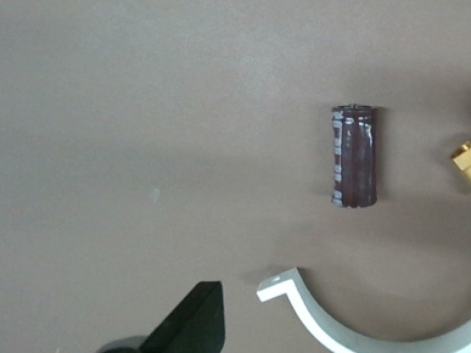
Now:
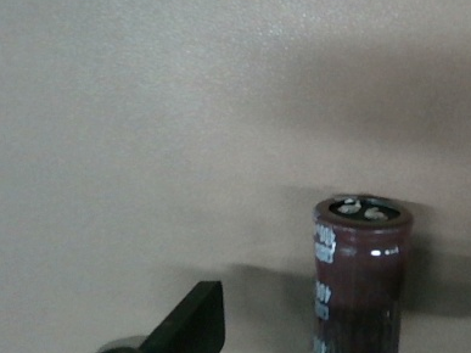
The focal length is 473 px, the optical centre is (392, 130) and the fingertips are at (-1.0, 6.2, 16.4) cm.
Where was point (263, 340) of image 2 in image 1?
[309, 183]
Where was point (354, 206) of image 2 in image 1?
[350, 106]
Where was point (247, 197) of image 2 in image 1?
[297, 110]
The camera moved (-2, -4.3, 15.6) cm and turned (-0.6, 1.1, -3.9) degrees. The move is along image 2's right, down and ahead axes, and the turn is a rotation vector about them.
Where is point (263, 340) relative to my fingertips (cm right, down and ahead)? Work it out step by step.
Match in image 1: (309, 183)
Lens distortion: small
Without the rotation = (309, 183) rotated by (0.6, -1.1, 3.9) degrees = (296, 172)
Shift in y = 172 - 340 = -168 px
Pixels from centre = 172 - 130 = 42 px
Depth = (focal length × move down - pixels from centre × move ahead) / shift = (473 × (-4.3) - 42 × 15.6) / (-168) = (-2033.9 - 655.2) / (-168) = -2689.1 / (-168) = 16.0 cm
Right of the camera = (x - centre x) × depth / focal length = (263 - 392) × 16.0 / 473 = -4.4 cm
Down from the camera = (y - centre y) × depth / focal length = (340 - 130) × 16.0 / 473 = 7.1 cm
From the fingertips = (right, down, depth) - fingertips = (-4.4, 7.1, 16.0) - (-1.0, 6.2, 16.4) = (-3.4, 0.9, -0.4) cm
Would the fingertips close on that exact spot? maybe
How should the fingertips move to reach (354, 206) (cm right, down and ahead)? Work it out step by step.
Match in image 1: (350, 106)
Lens distortion: small
Without the rotation = (350, 106) rotated by (0.6, -1.1, 3.9) degrees = (343, 98)
Shift in y = 98 - 206 = -108 px
Pixels from centre = 98 - 130 = -32 px
Depth = (focal length × move down - pixels from centre × move ahead) / shift = (473 × (-4.3) - (-32) × 15.6) / (-108) = (-2033.9 - (-499.2)) / (-108) = -1534.7 / (-108) = 14.2 cm
Right of the camera = (x - centre x) × depth / focal length = (354 - 392) × 14.2 / 473 = -1.1 cm
Down from the camera = (y - centre y) × depth / focal length = (206 - 130) × 14.2 / 473 = 2.3 cm
From the fingertips = (right, down, depth) - fingertips = (-1.1, 2.3, 14.2) - (-1.0, 6.2, 16.4) = (-0.1, -3.9, -2.2) cm
Would the fingertips close on that exact spot? no
